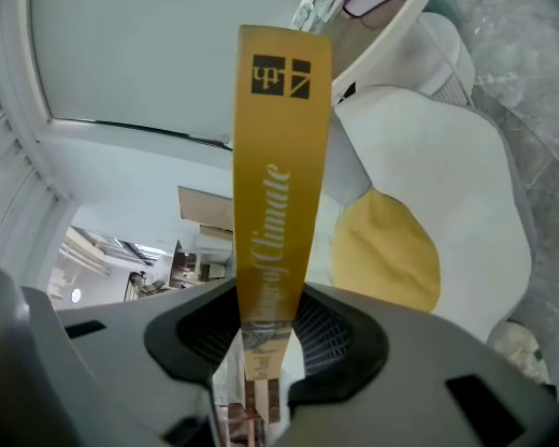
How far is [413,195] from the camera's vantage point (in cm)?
28.1

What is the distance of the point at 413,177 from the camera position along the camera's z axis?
27.1 centimetres

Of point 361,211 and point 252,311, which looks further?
point 361,211

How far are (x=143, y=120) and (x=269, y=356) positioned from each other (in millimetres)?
1702

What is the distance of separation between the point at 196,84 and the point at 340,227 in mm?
1244

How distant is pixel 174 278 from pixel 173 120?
5.994 feet

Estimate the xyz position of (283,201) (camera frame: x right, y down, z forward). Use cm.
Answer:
(0.1, -0.8, 6.2)

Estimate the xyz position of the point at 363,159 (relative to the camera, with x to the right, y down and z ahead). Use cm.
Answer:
(23.3, -17.0, 39.8)

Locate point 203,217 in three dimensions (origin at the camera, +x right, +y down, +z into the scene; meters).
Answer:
(-0.895, -0.058, 1.815)

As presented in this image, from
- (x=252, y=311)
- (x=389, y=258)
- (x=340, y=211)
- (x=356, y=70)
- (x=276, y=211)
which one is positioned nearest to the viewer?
(x=276, y=211)

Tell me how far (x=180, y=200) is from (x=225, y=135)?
34.05 inches

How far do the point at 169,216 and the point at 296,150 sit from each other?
88.45 inches

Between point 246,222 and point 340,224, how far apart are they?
53.3 centimetres

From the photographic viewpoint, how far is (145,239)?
2470 millimetres

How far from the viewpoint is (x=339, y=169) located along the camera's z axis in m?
0.47

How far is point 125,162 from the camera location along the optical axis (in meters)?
1.03

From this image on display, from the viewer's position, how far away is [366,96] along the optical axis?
0.30 meters

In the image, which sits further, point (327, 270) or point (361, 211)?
point (327, 270)

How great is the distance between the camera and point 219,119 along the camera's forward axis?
41.50 inches

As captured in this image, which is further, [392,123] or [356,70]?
[392,123]

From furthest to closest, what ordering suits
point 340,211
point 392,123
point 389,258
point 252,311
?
point 340,211, point 389,258, point 392,123, point 252,311

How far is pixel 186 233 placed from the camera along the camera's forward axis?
222.8 cm

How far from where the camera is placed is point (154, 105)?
861 millimetres
